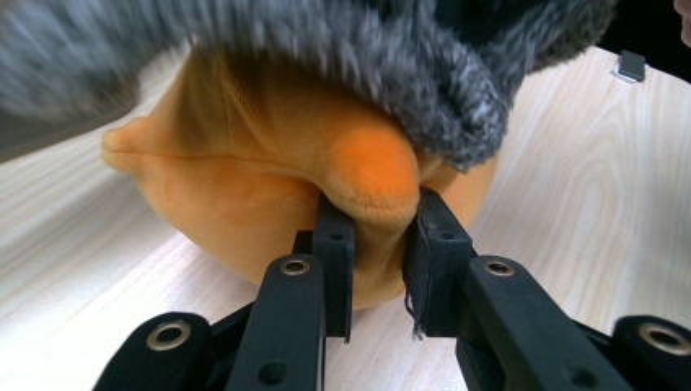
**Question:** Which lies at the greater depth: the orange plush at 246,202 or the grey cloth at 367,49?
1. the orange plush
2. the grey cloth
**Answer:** 1.

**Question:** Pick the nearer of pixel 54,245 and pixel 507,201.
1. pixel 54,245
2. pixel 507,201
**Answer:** 1.

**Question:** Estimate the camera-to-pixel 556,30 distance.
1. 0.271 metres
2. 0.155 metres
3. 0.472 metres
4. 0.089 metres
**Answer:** 4.

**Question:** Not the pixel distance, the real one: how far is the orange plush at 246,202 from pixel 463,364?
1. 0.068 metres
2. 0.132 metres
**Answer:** 1.

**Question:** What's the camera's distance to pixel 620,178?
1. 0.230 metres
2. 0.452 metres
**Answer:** 1.

